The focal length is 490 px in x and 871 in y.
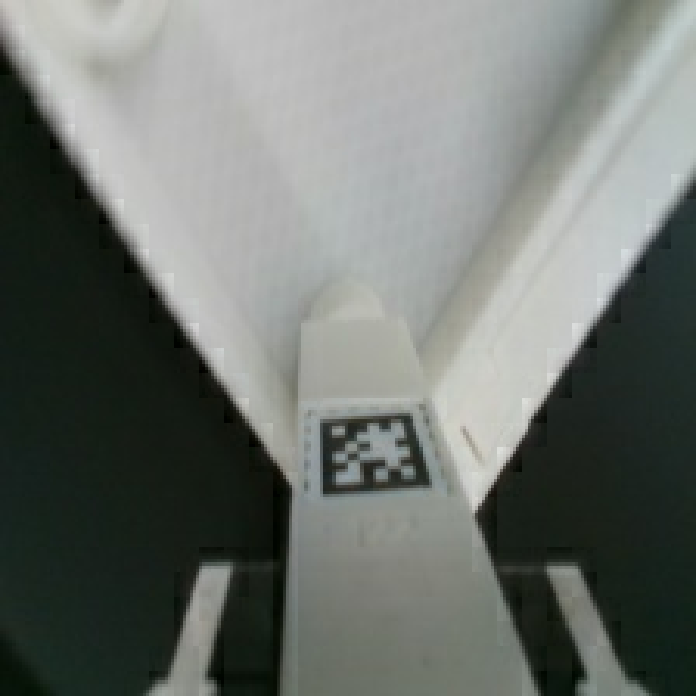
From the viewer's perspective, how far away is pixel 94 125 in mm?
141

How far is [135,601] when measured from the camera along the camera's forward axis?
18.7 centimetres

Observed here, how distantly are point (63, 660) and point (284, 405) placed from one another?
107 mm

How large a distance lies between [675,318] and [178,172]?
19.0 cm

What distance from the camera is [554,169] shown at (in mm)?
162

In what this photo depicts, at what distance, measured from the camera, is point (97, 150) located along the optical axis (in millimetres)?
139

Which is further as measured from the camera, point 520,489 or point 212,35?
point 520,489

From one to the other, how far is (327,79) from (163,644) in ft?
0.444

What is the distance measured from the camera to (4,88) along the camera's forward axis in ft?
0.512

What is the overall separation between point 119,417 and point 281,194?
0.074 m

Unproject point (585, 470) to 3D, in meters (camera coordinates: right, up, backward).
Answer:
(0.094, -0.029, -0.200)

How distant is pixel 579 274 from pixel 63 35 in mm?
158

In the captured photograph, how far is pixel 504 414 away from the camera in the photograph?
0.529 feet

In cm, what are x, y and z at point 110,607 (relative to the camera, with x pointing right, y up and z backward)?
(-9.2, -5.6, -18.7)

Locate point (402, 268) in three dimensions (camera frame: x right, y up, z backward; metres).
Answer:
(0.018, 0.015, -0.177)

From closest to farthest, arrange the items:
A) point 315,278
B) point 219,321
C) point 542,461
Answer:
point 219,321
point 315,278
point 542,461

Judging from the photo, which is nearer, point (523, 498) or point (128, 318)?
point (128, 318)

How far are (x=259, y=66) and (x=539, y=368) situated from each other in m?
0.107

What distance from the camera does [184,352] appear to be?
6.90 inches

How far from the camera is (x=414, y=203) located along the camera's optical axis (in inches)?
6.87

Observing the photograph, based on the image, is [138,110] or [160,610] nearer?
[138,110]

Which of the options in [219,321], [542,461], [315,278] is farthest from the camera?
[542,461]

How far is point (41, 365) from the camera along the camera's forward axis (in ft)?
0.560
